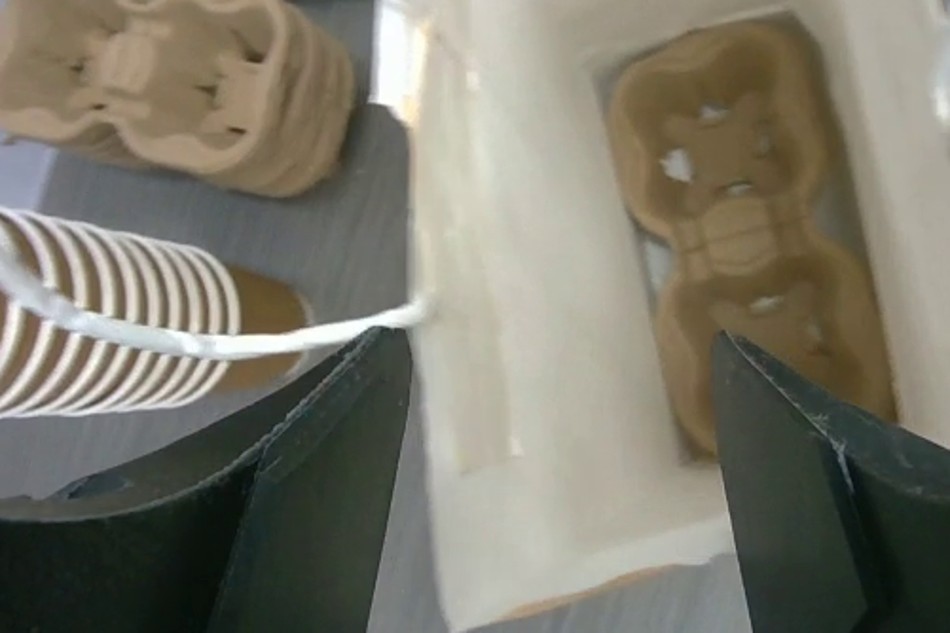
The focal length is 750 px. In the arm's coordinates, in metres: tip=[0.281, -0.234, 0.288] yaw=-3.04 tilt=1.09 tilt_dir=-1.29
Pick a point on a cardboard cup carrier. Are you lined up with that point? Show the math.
Cardboard cup carrier: at (744, 245)
Spot straight below the gripper: (721, 377)
Offset right in the picture ≈ 0.019 m
Offset up in the picture ≈ 0.062 m
Picture right, in the arm's axes = (cos(yaw), sin(yaw)) = (cos(-3.04), sin(-3.04)) = (-0.995, -0.101)
Picture up, in the arm's axes = (-sin(yaw), cos(yaw)) = (0.101, -0.995)
Move = offset right * picture right + offset up * picture up = 0.019 * (-0.995, -0.101) + 0.062 * (0.101, -0.995) = (-0.013, -0.064) m
Goal = tip + move = (0.281, -0.234) + (-0.013, -0.064) = (0.268, -0.298) m
Distance to move = sqrt((-0.013)^2 + (-0.064)^2) = 0.065 m
Lined up (within 0.02 m)? 0.065 >= 0.02, so no
